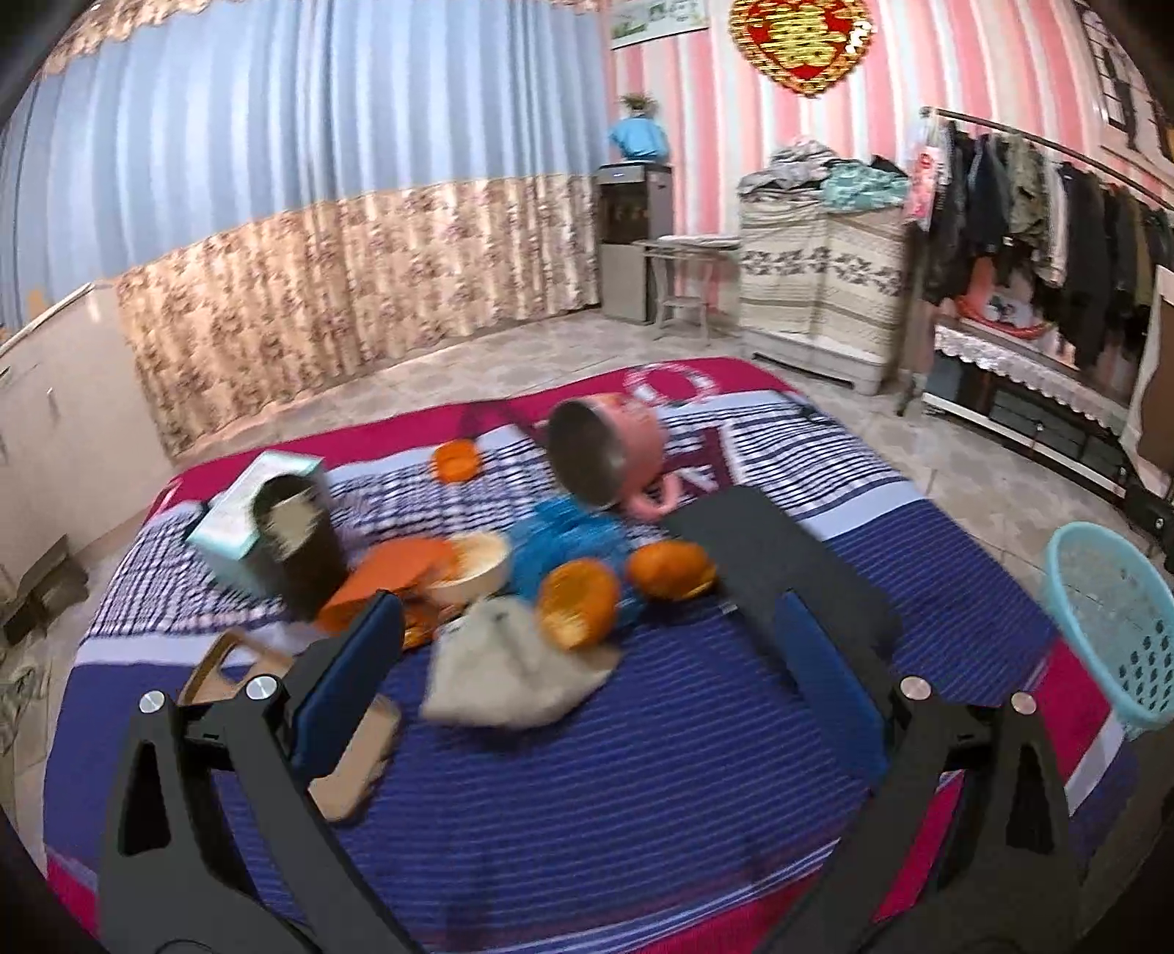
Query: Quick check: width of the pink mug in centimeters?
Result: The physical width of the pink mug comes out to 8.0 centimeters.
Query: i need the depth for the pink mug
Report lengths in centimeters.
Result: In this image, the depth of the pink mug is roughly 29.0 centimeters.
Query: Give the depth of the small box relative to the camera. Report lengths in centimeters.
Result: The small box lies at roughly 22.7 centimeters from the camera.
